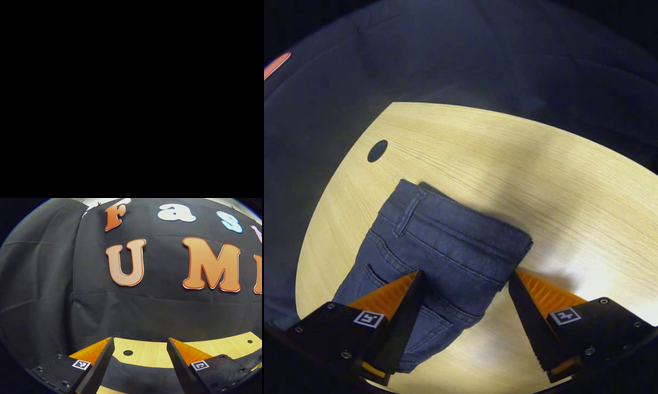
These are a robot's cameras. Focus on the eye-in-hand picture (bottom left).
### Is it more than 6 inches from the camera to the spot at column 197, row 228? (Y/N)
Y.

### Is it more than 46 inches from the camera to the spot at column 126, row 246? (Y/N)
N.

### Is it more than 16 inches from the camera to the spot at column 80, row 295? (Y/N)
Y.

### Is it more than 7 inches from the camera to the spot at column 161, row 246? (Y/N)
Y.

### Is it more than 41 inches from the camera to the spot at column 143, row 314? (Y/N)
N.

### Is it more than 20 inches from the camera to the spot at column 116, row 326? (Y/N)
Y.

